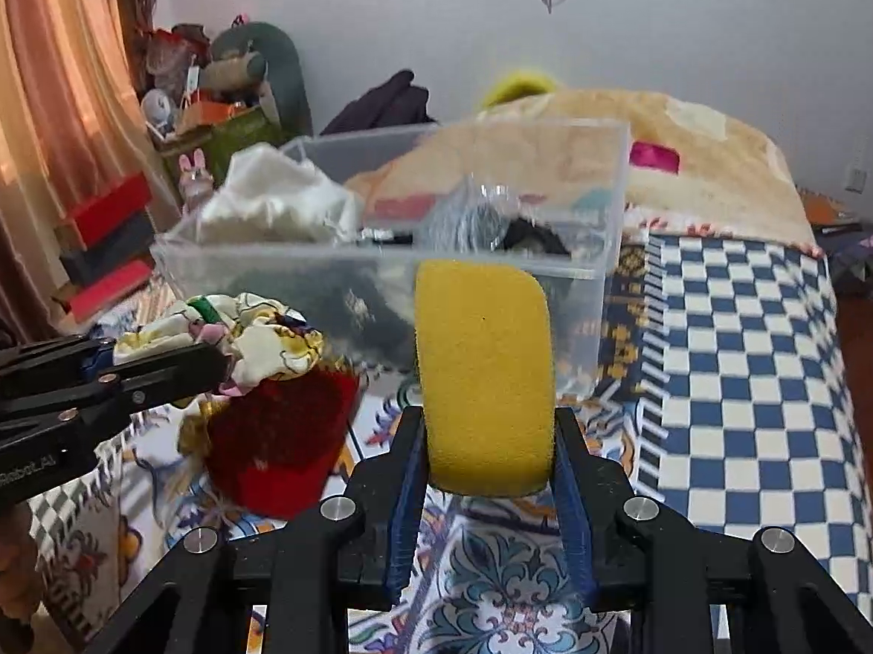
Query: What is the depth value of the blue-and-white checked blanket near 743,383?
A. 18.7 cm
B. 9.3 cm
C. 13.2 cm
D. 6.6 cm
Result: A
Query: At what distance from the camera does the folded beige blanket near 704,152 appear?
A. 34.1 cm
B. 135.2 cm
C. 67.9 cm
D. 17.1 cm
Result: C
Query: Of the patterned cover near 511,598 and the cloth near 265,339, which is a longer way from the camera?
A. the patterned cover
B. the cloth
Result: B
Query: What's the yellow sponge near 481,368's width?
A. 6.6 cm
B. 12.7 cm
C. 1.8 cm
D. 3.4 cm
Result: D
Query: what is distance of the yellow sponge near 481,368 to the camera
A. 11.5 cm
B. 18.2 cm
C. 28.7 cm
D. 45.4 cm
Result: A
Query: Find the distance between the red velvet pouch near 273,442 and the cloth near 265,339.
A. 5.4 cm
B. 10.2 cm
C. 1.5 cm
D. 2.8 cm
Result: A
